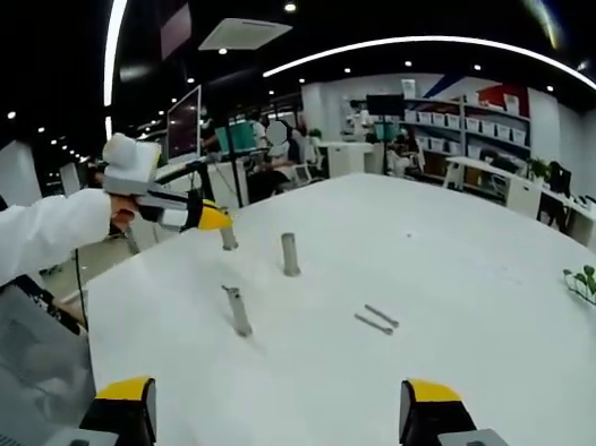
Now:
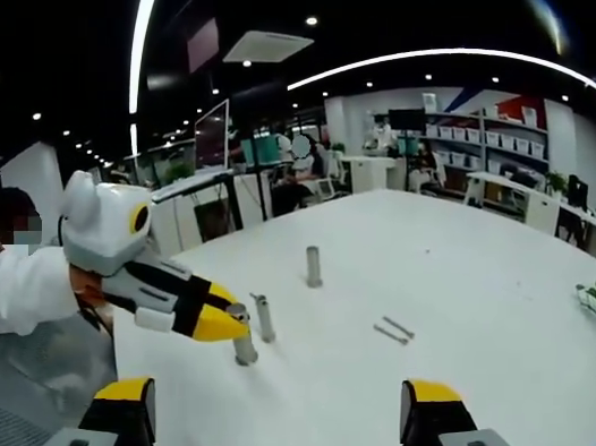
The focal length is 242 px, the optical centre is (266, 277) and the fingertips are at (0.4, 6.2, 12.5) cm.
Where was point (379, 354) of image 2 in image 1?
[362, 345]
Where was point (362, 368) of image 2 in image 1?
[344, 361]
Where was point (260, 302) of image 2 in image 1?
[232, 295]
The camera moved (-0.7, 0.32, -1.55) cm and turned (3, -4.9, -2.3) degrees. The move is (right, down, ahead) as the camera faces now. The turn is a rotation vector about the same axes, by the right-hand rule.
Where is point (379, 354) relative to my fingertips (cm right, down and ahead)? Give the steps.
Same point in image 1: (362, 345)
Lens distortion: too large to triangulate
Depth ≈ 24.4 cm
Right of the camera ≈ 12.8 cm
Down from the camera ≈ 8.8 cm
Offset = (right, down, depth) - fingertips = (12.8, 8.8, 24.4) - (0.4, 6.2, 12.5) = (12.4, 2.6, 11.9) cm
Is that point where the fingertips would close? no
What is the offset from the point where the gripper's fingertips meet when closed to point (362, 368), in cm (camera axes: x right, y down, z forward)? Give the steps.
Same point in image 1: (344, 361)
Lens distortion: too large to triangulate
Depth ≈ 23.3 cm
Right of the camera ≈ 10.3 cm
Down from the camera ≈ 9.8 cm
Offset = (right, down, depth) - fingertips = (10.3, 9.8, 23.3) - (0.4, 6.2, 12.5) = (9.9, 3.6, 10.8) cm
Is that point where the fingertips would close? no
